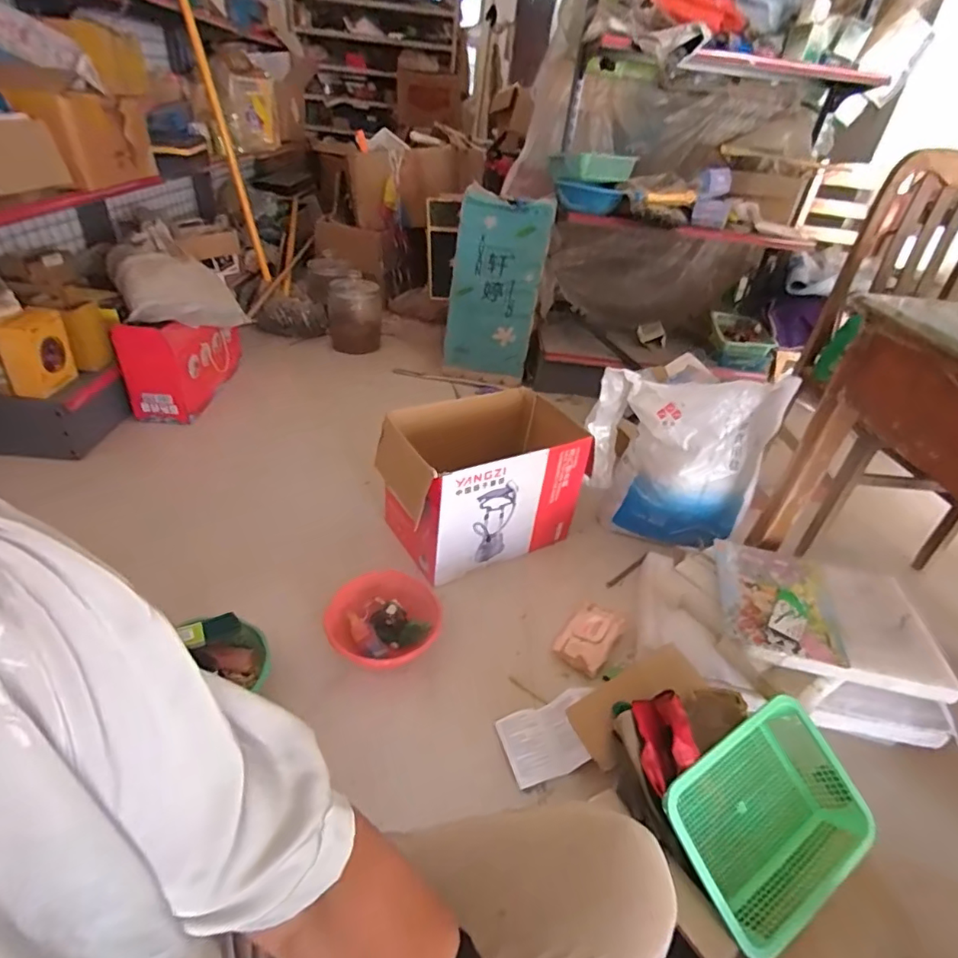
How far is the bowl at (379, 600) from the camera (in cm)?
112.9
